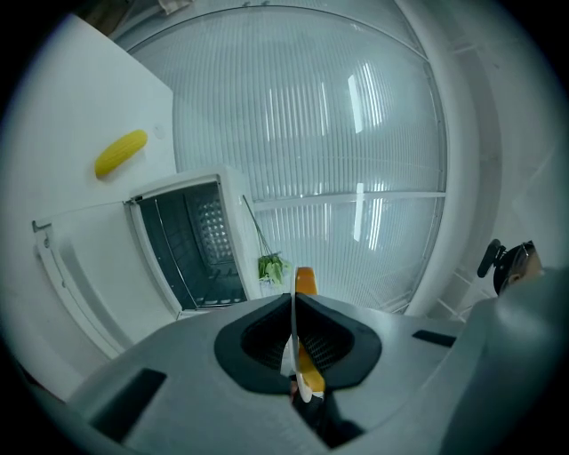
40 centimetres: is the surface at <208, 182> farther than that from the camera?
no
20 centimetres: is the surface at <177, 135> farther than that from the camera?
yes
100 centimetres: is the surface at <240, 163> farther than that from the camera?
no
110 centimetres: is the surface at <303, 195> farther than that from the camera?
no
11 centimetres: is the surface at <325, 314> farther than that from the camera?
no
